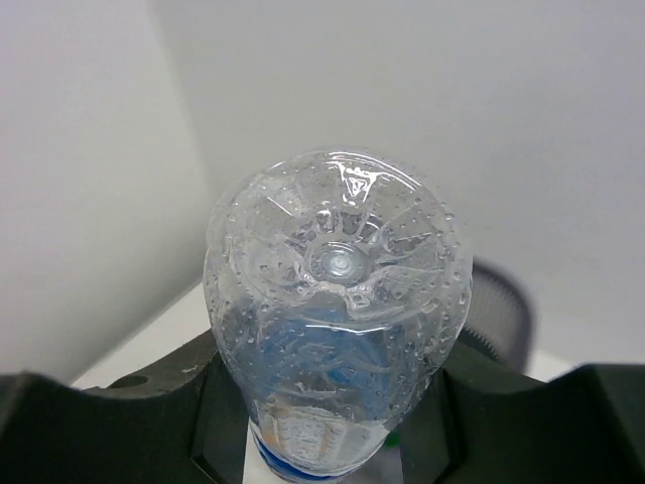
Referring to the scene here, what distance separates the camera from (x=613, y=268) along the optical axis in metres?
0.542

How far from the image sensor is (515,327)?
0.430m

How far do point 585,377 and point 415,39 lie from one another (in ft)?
1.861

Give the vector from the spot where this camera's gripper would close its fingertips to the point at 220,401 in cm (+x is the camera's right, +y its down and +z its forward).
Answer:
(-2.1, 1.1, -6.3)

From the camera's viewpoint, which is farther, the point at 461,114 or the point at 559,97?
the point at 461,114

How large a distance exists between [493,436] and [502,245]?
2.039 feet

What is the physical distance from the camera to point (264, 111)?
75.1 cm

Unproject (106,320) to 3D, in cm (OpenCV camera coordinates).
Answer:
(-47.7, 16.3, 84.8)

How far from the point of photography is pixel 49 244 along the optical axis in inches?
28.10

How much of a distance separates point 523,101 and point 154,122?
0.690 metres

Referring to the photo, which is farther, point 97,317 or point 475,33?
point 97,317

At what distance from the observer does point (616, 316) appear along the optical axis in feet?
1.883

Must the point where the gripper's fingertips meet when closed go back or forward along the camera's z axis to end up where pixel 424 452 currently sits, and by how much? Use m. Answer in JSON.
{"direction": "back", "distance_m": 0.069}

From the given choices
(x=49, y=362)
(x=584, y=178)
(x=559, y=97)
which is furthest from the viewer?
(x=49, y=362)

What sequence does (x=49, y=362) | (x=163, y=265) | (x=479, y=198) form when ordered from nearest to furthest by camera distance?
1. (x=479, y=198)
2. (x=49, y=362)
3. (x=163, y=265)

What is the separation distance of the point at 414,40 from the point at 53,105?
59.3 cm

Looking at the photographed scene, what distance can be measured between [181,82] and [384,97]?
0.486 m

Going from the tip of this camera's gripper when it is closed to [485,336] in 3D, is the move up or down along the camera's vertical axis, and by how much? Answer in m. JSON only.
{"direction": "down", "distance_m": 0.091}

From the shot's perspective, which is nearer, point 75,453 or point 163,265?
point 75,453

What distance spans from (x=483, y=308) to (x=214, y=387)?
0.450 m

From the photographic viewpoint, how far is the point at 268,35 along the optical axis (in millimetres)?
650

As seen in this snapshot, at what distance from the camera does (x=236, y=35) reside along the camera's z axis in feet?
2.256

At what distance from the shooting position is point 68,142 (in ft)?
2.271

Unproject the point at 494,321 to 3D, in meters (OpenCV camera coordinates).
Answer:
(0.198, 0.091, 0.469)

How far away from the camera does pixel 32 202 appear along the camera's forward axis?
0.673 metres

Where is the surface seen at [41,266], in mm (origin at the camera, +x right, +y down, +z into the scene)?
(-519, 40, 713)

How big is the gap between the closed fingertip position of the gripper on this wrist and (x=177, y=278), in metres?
0.910
